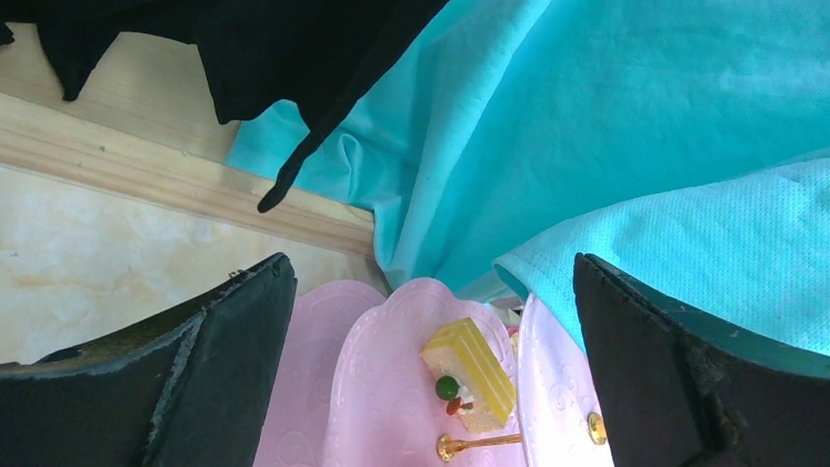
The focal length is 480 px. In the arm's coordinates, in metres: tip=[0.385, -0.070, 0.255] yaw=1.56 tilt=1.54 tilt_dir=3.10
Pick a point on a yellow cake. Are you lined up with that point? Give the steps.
Yellow cake: pixel (458, 357)
Going straight down, the gripper lands at: (178, 412)
Error right in the picture ≈ 0.116 m
Error up in the picture ≈ 0.027 m
Picture right, in the arm's axes = (cos(yaw), sin(yaw)) = (cos(1.56), sin(1.56)) = (0.011, 1.000)
Picture up, in the arm's axes = (-sin(yaw), cos(yaw)) = (-1.000, 0.011)
Move = error right * picture right + error up * picture up = 0.116 * (0.011, 1.000) + 0.027 * (-1.000, 0.011) = (-0.026, 0.116) m
New position = tip + move = (0.385, -0.070) + (-0.026, 0.116) = (0.359, 0.046) m
Length of the move = sqrt((-0.026)^2 + 0.116^2) = 0.119 m
Lined up (within 0.02 m)? 0.119 >= 0.02, so no
